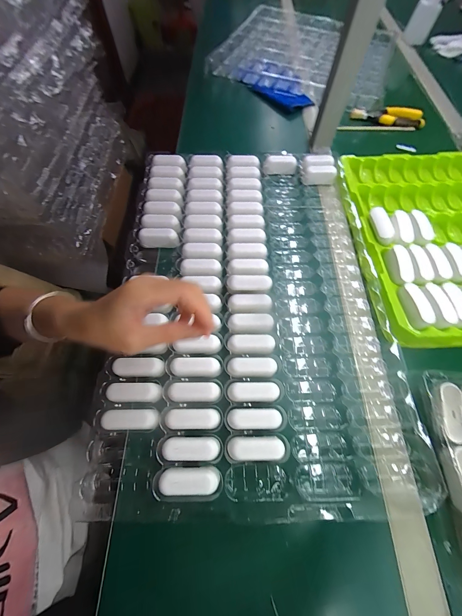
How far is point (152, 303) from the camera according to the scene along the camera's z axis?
20.5 centimetres

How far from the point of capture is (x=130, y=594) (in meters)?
0.229

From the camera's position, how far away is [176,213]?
1.345 ft

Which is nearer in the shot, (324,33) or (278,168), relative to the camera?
(278,168)

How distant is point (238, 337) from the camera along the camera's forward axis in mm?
320

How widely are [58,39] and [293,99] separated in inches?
24.70

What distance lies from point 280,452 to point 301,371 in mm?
104

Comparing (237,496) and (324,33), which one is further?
(324,33)

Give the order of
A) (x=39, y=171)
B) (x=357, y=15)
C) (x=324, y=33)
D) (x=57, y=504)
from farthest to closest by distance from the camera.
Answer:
(x=324, y=33)
(x=39, y=171)
(x=357, y=15)
(x=57, y=504)

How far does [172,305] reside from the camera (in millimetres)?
209

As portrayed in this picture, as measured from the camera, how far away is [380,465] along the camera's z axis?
27.7 centimetres

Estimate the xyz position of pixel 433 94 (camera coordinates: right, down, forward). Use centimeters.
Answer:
(51.2, -53.9, 60.0)

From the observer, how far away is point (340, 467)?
277mm

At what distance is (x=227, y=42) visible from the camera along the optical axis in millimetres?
671

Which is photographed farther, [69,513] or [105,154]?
[105,154]

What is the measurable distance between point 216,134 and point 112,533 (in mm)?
970

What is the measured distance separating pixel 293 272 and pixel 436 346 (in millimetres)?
231

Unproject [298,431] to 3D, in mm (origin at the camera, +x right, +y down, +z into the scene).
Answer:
(84, 153, 294)

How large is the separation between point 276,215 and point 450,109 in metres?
0.546

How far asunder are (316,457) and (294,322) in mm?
173

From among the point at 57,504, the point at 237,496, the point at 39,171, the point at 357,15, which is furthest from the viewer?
the point at 39,171

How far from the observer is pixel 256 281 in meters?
0.333

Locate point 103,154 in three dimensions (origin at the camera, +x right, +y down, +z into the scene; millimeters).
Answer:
(-458, -549, 850)
